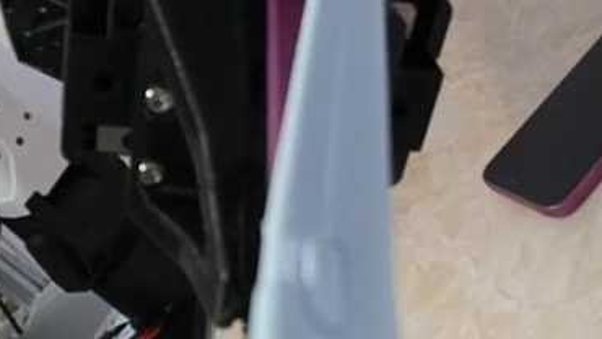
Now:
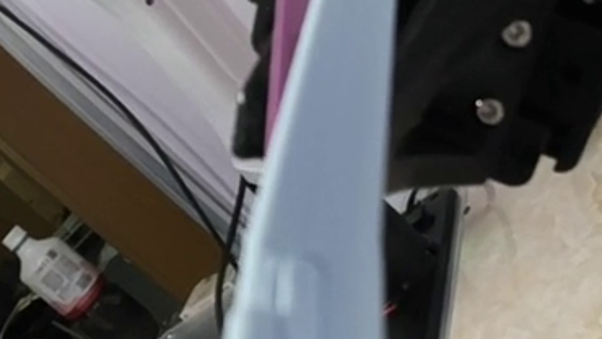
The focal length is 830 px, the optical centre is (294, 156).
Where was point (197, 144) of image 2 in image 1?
out of view
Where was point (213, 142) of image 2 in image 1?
out of view
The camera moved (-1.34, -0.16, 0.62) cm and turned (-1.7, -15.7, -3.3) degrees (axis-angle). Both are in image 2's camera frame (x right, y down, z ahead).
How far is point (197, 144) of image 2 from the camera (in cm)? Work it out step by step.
Match in image 1: out of view, so can't triangulate
Depth ≈ 87.6 cm
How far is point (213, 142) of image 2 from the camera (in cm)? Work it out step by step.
Match in image 1: out of view, so can't triangulate
Depth ≈ 86.9 cm
